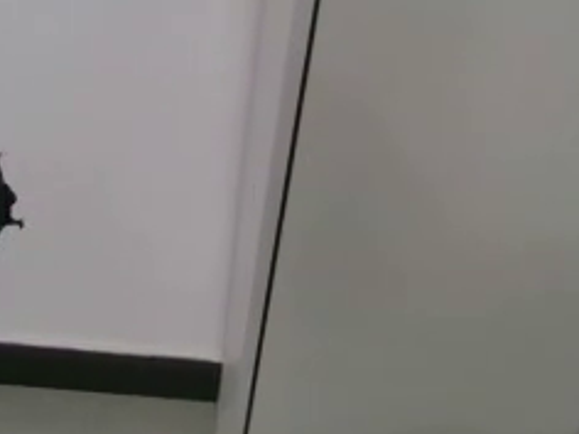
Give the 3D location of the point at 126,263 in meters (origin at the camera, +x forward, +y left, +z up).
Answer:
(0.735, 0.153, -0.043)

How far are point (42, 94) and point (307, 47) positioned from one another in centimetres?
34.9

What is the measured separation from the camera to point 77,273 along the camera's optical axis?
0.740 metres

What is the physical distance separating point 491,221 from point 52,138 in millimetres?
389

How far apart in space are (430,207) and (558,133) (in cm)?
6.9

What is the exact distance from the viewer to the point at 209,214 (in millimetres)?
704

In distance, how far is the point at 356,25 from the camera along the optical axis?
337 mm

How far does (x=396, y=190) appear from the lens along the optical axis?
395 millimetres

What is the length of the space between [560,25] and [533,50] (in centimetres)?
1.5

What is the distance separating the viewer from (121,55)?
0.611 meters

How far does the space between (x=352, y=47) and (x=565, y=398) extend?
295 mm

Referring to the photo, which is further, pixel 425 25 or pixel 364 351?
pixel 364 351

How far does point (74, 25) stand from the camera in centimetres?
59.5

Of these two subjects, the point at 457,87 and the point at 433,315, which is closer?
the point at 457,87

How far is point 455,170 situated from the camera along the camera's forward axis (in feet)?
1.280

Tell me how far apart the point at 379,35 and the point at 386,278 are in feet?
0.475

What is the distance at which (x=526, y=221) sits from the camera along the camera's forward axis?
415 millimetres

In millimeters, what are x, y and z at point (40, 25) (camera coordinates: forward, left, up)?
(594, 190, 146)

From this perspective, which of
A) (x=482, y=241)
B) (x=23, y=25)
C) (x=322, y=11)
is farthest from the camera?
(x=23, y=25)

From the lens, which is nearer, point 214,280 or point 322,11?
point 322,11

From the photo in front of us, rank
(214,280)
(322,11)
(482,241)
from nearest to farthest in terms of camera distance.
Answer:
(322,11), (482,241), (214,280)

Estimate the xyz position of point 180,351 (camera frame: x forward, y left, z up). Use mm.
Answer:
(810, 113, -137)

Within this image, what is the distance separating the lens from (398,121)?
370mm
